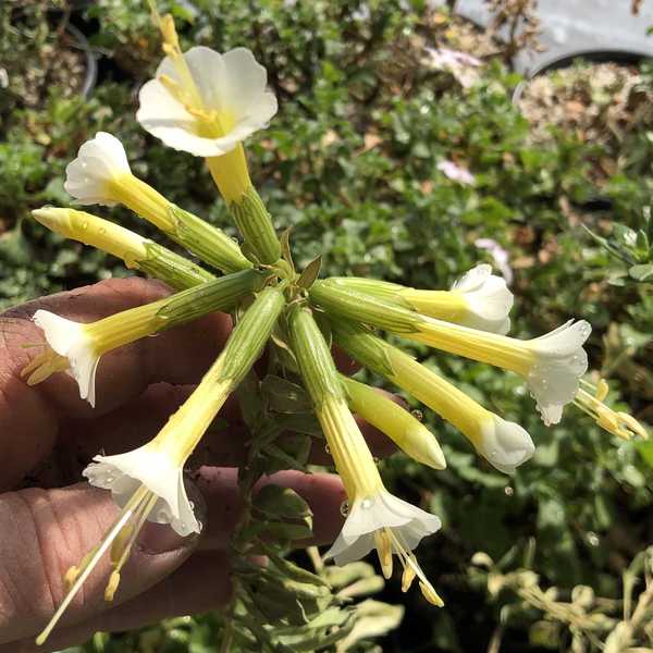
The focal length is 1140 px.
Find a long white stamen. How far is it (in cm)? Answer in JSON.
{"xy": [93, 563], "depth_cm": 22.8}
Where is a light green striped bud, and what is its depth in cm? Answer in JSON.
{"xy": [123, 246], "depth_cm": 25.9}
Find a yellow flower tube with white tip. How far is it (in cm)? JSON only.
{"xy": [170, 454], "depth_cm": 22.7}
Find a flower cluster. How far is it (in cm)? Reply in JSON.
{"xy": [285, 306], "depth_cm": 25.0}
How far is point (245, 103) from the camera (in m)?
0.23
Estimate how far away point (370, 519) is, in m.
0.23
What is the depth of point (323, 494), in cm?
32.9
